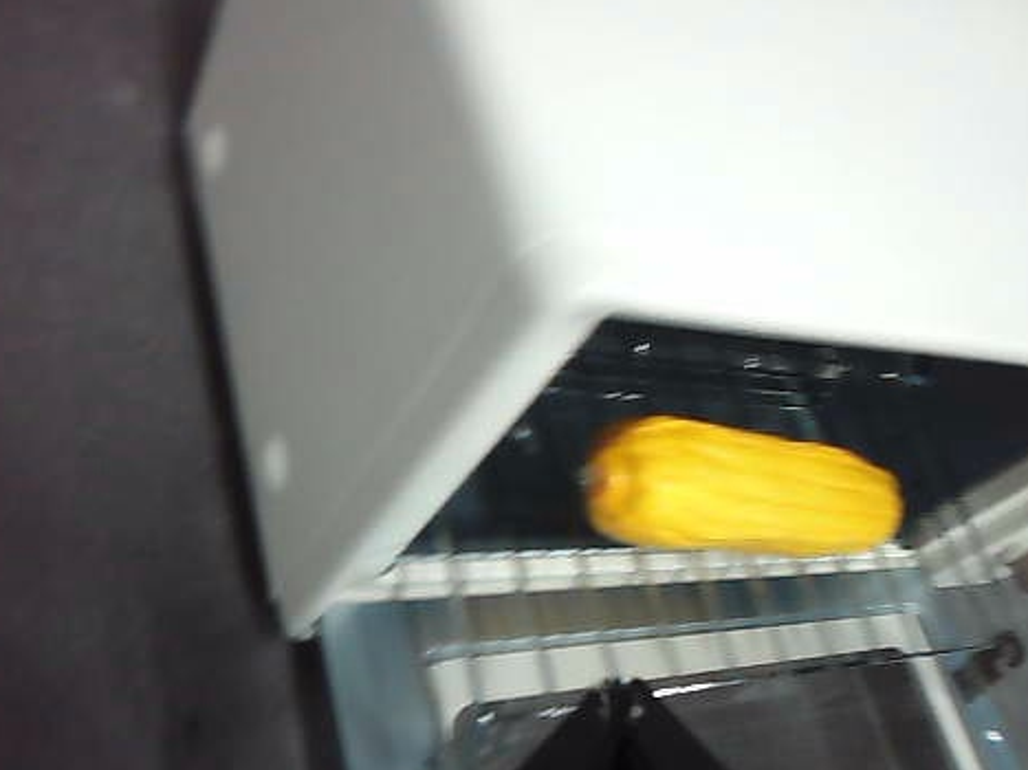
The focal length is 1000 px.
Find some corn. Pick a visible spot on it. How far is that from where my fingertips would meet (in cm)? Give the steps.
Where the fingertips would meet: at (620, 713), depth ≈ 13.3 cm
Corn: at (740, 489), depth ≈ 28.7 cm
Forward = object depth - fingertip depth = 28.7 - 13.3 = 15.4 cm
Right of the fingertips ≈ 3.4 cm
Down from the fingertips ≈ -3.3 cm
Total distance = √(forward² + right² + down²) = √(15.4² + 3.4² + (-3.3)²) = 16.1 cm
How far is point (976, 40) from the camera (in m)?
0.340
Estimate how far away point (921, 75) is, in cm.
30.0
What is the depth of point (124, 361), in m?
0.348
